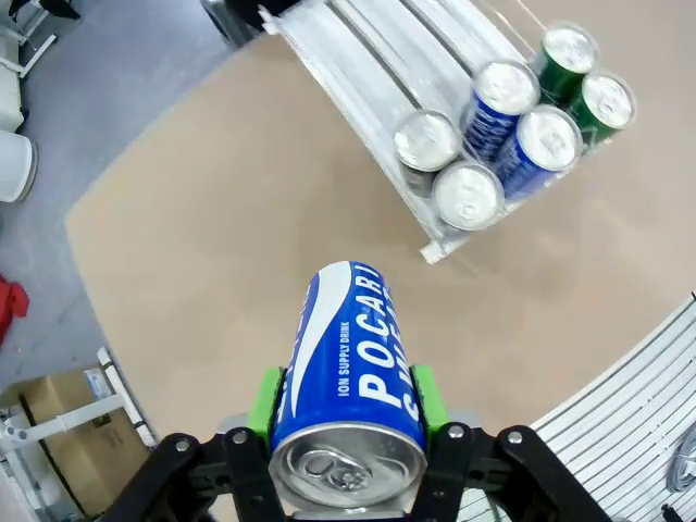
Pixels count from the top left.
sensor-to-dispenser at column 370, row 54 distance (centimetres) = 42.2
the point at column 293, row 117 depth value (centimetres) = 44.4
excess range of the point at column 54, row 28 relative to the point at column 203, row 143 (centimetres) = 121.9
